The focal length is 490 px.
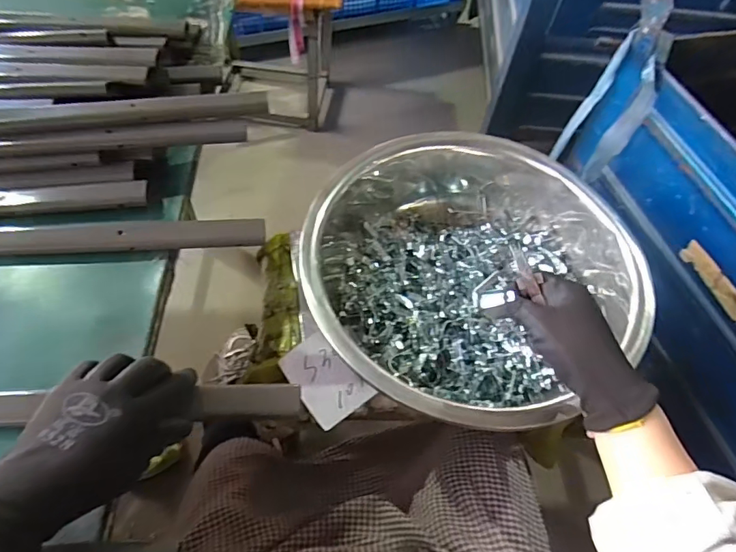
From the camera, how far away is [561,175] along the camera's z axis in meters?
0.628

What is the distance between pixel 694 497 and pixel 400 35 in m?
2.115

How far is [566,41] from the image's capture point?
124.3cm

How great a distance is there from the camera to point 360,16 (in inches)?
76.66

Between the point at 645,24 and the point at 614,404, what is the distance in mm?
560

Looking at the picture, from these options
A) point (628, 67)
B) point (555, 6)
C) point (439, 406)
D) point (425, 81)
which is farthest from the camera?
point (425, 81)

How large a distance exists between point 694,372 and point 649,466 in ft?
1.690

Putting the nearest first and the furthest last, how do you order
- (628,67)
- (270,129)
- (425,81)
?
(628,67)
(270,129)
(425,81)

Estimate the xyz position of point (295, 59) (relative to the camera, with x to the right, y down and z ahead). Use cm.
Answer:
(-22.8, -67.5, 153.4)

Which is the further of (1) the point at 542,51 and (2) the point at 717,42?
(1) the point at 542,51

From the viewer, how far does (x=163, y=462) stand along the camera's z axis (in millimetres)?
1046

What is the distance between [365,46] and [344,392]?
190.4 centimetres

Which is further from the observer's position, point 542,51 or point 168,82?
point 542,51

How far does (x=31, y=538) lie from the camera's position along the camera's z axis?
304mm

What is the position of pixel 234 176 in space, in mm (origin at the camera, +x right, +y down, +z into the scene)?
(-403, -300, 1477)

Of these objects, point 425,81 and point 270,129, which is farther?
point 425,81

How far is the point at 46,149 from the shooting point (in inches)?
19.91

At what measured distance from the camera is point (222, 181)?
1466 millimetres

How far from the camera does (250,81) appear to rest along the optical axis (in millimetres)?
1741

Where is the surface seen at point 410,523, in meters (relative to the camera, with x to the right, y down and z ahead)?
(0.047, 0.274, 0.543)

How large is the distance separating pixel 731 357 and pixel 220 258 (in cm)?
112.0

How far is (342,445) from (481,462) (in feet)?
0.768

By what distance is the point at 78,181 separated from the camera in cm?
50.9
